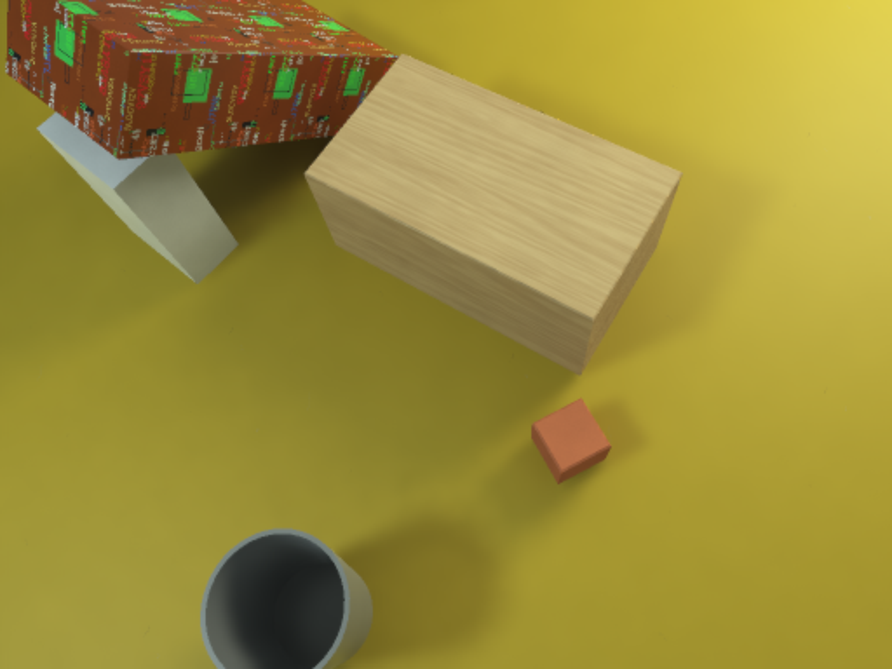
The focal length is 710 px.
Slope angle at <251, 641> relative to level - 86°
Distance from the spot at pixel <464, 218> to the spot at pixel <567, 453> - 12 cm
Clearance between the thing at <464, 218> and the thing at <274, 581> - 14 cm
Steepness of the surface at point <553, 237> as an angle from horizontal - 0°
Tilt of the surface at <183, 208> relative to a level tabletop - 90°
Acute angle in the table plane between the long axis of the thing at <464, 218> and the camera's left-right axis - 32°
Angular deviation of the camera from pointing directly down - 24°
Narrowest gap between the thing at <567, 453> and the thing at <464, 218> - 2 cm
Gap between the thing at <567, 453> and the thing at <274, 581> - 10 cm
